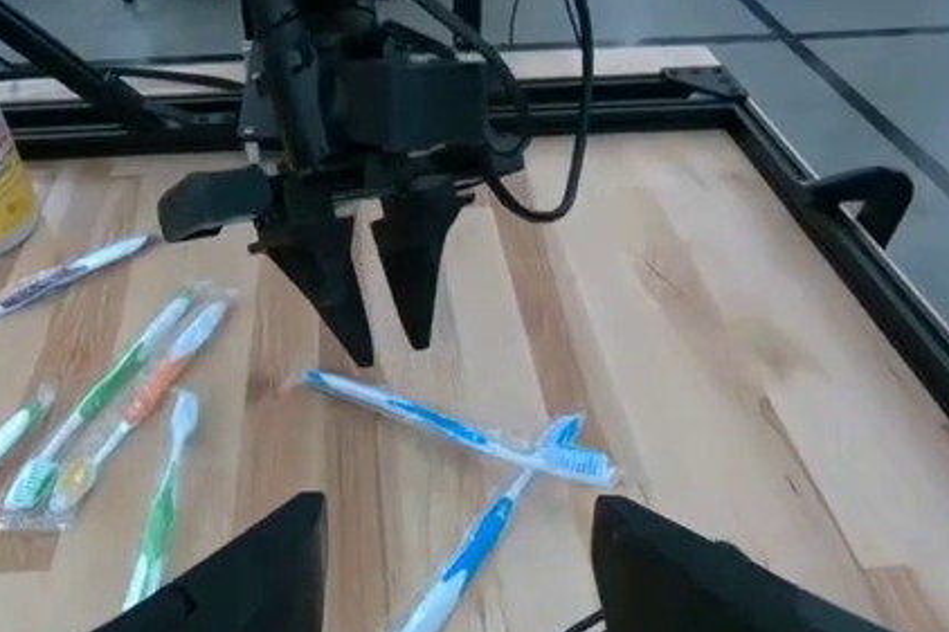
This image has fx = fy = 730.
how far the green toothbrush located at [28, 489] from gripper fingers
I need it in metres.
0.334 metres
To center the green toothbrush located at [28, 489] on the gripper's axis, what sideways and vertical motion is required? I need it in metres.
Left: 0.199 metres, down: 0.121 metres
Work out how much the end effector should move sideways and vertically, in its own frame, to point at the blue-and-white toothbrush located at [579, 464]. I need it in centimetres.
Right: 8.6 centimetres, down: 10.9 centimetres
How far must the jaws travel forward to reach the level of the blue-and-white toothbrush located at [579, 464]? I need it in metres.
0.245 metres
